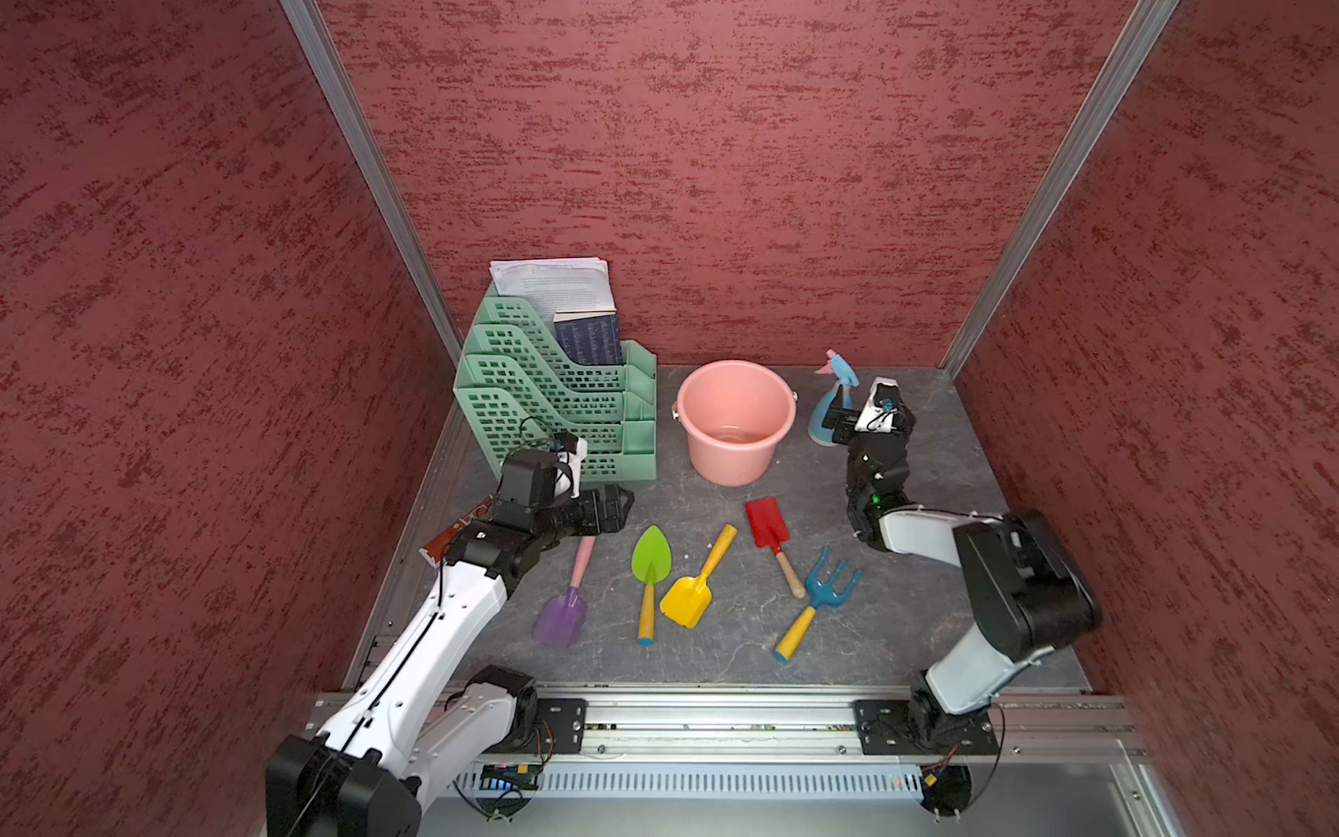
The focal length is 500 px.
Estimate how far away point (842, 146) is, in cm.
85.6
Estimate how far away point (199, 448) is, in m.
0.582
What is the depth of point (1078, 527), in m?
0.868
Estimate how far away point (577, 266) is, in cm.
100.2
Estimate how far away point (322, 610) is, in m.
0.784
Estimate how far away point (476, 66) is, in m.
0.773
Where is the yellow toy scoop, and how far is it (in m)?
(685, 601), 0.869 m
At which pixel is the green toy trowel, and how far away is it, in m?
(651, 552), 0.927 m
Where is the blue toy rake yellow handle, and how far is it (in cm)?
(821, 596), 89.4 cm
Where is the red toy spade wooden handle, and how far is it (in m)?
(770, 529), 0.962 m
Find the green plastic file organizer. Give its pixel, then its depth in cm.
(513, 386), 92.2 cm
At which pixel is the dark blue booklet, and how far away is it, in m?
(591, 341), 1.100 m
